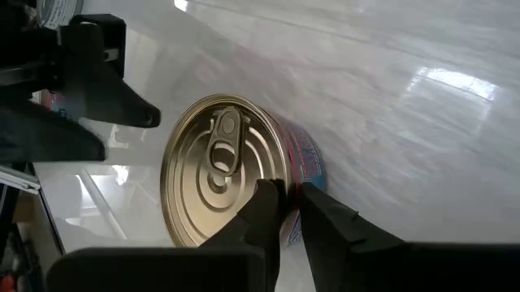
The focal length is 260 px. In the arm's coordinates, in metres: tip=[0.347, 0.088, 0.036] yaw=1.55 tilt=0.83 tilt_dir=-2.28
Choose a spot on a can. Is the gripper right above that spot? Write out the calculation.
Can: at (236, 145)
Where the gripper would land: (328, 190)
Gap right in the picture ≈ -0.020 m
Gap up in the picture ≈ 0.021 m
Picture right, in the arm's axes = (cos(yaw), sin(yaw)) = (cos(1.55), sin(1.55)) = (0.021, 1.000)
Picture up, in the arm's axes = (-sin(yaw), cos(yaw)) = (-1.000, 0.021)
Move = gap right * picture right + gap up * picture up = -0.020 * (0.021, 1.000) + 0.021 * (-1.000, 0.021) = (-0.021, -0.020) m
New position = tip + move = (0.347, 0.088) + (-0.021, -0.020) = (0.326, 0.068) m
Length of the move = sqrt((-0.021)^2 + (-0.020)^2) = 0.029 m
Lined up (within 0.02 m)? 0.029 >= 0.02, so no
